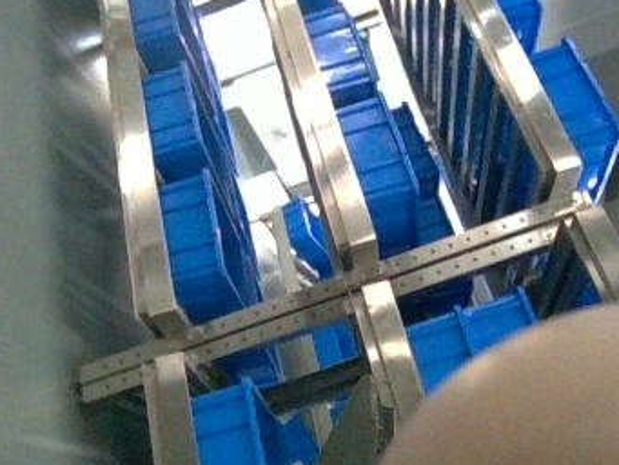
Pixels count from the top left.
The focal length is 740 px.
The spot at (481, 48) appears at a camera distance of 201 cm.
The 3D distance between the spot at (598, 251) and the spot at (547, 342) comes to 173 cm.
In camera coordinates, the spot at (598, 251) has a depth of 168 cm.
Out of the spot at (500, 79) and the spot at (567, 445), closest to the camera is the spot at (567, 445).
